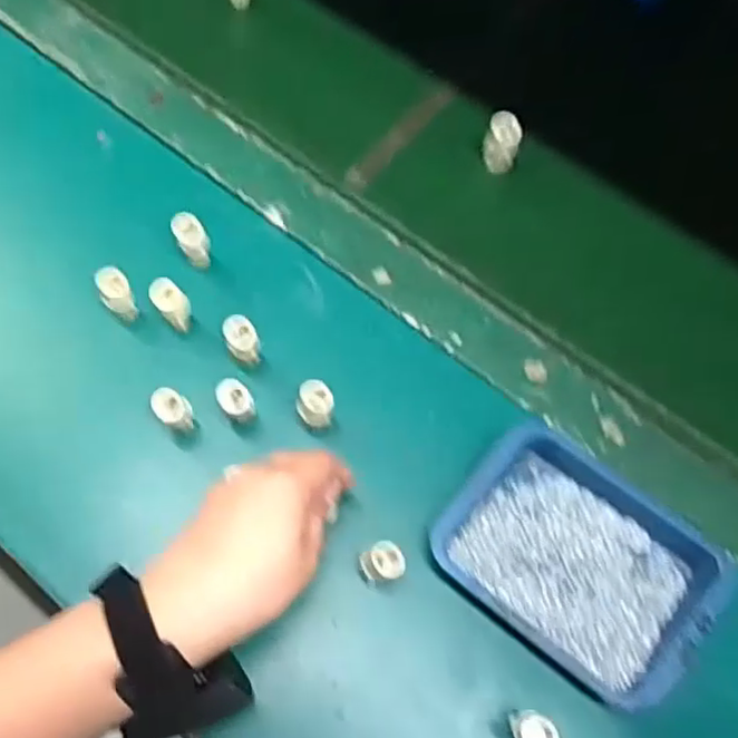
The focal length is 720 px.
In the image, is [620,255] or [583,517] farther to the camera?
[620,255]

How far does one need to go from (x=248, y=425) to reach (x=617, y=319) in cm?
29.9

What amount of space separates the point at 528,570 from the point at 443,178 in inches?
12.83

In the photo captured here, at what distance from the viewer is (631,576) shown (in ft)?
1.538

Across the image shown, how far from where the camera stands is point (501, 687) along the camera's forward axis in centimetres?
43.7

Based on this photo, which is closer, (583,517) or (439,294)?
(583,517)

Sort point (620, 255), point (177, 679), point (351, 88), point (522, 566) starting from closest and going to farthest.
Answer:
point (177, 679)
point (522, 566)
point (620, 255)
point (351, 88)

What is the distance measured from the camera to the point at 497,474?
0.484 m

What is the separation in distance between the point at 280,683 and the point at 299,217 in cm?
33.7

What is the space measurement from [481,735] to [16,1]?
68.7cm

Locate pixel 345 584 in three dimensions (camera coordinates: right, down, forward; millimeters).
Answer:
(-16, 139, 452)

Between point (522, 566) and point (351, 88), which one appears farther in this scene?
point (351, 88)

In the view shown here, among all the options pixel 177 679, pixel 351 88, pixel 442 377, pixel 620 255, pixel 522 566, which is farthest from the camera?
pixel 351 88

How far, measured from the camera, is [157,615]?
1.081ft

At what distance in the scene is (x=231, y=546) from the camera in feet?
1.153

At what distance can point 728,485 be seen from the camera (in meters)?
0.521

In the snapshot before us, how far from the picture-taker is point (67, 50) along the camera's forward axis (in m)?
0.607

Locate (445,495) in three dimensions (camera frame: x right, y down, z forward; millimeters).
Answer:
(48, 84, 475)

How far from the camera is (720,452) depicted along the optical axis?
53.1 cm

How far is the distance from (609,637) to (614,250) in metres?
0.287

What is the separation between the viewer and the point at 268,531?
1.185ft

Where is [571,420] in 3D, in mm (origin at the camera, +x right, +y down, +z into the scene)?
(134, 38, 516)

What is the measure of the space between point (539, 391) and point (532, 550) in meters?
0.111
